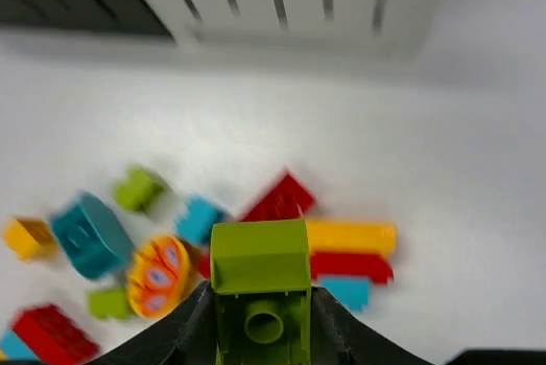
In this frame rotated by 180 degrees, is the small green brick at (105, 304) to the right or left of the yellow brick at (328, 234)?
Right
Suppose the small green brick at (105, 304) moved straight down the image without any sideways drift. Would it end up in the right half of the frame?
No
